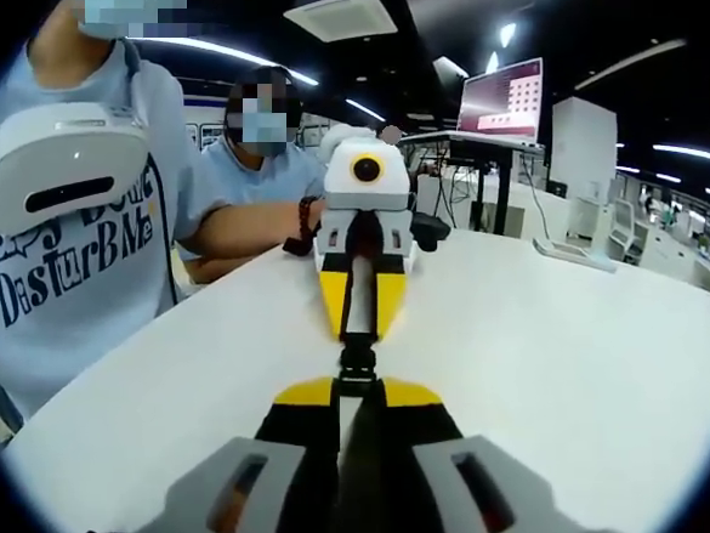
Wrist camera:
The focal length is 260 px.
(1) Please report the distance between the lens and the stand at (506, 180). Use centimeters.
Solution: About 61.3 cm from the camera.
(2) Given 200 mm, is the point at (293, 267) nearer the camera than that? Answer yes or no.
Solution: No.
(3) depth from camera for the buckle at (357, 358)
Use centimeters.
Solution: It's roughly 14.5 cm from the lens.
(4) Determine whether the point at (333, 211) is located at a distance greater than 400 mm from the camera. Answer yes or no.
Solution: No.
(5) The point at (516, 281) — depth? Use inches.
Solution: It's 9.8 in away.
